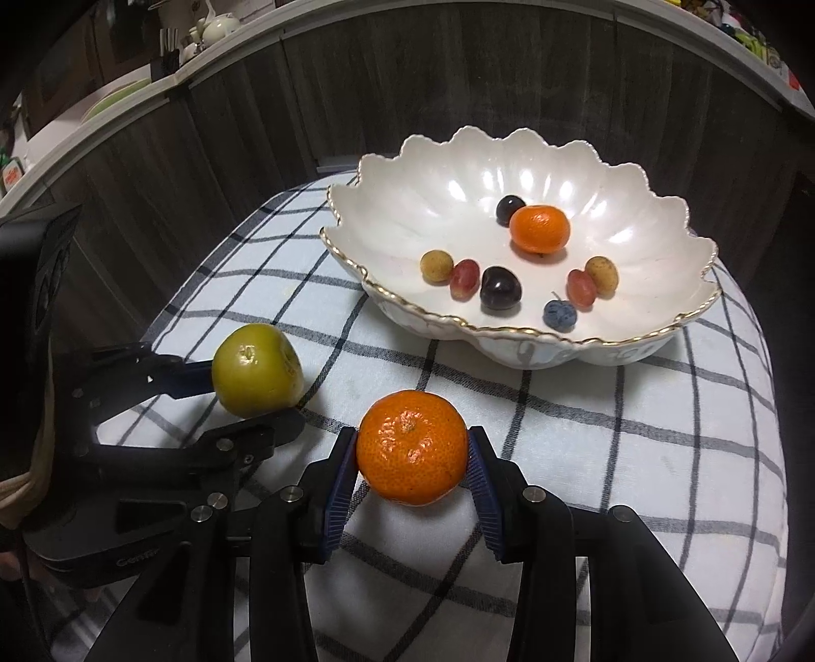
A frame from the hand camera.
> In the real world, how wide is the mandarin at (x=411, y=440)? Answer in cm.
That'd be about 4.0 cm.
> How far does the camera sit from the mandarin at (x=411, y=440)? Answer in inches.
I'd estimate 4.0 in.
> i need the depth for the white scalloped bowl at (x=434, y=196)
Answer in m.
The camera is 0.273 m from the white scalloped bowl at (x=434, y=196).
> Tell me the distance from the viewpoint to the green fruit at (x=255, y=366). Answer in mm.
I'd estimate 127 mm.
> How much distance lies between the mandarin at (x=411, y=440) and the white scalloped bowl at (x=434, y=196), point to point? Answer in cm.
Around 24.6 cm, point to point.
